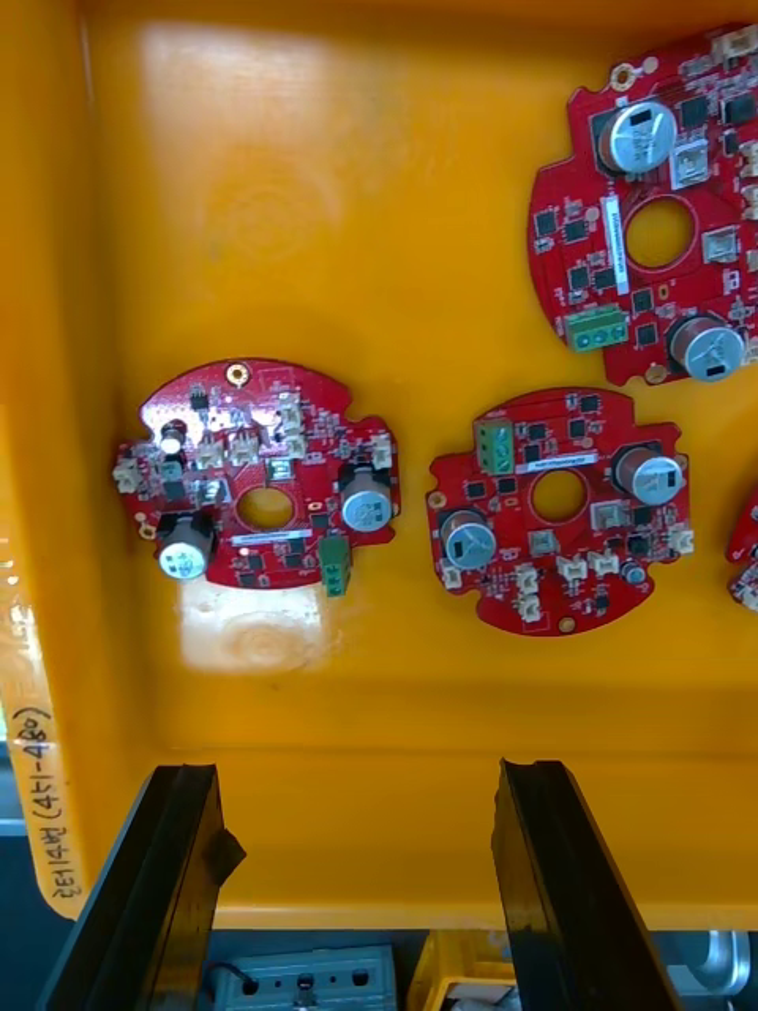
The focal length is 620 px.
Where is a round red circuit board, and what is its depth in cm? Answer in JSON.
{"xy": [583, 272], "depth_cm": 18.6}
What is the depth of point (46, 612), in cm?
16.6
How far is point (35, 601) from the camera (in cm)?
16.0
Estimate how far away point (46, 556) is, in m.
0.164
